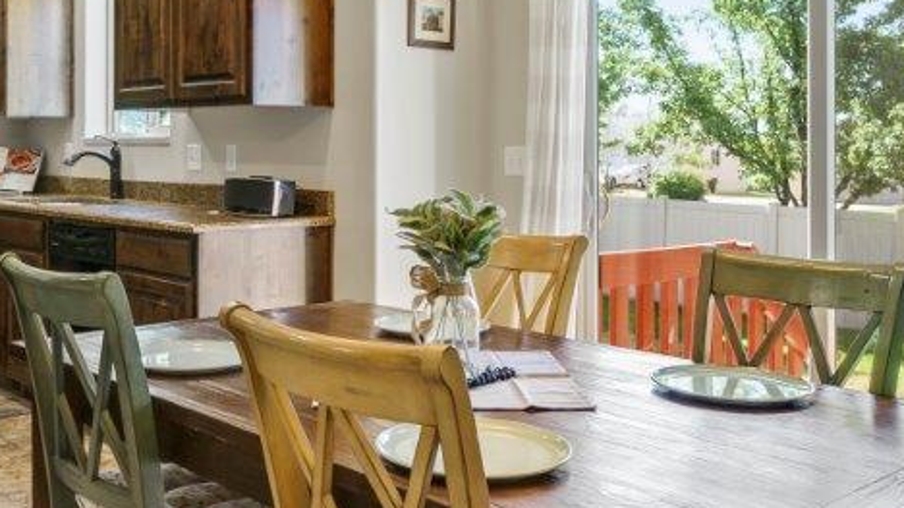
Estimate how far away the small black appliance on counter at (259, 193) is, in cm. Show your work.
Opposite edges: (221, 192), (297, 198)
True size ≈ 31.0 cm
Apparent size = √((297 - 221)² + (198 - 192)²) = 76 px
Focal length ≈ 1090 px
Depth = focal length × true size / apparent size = 1090 × 31.0 / 76 = 444.6 cm
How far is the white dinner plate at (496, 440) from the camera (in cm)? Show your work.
Opposite edges: (375, 450), (569, 450)
True size ≈ 29.1 cm
Apparent size = 569 - 375 = 194 px
Depth = focal length × true size / apparent size = 1090 × 29.1 / 194 = 163.5 cm
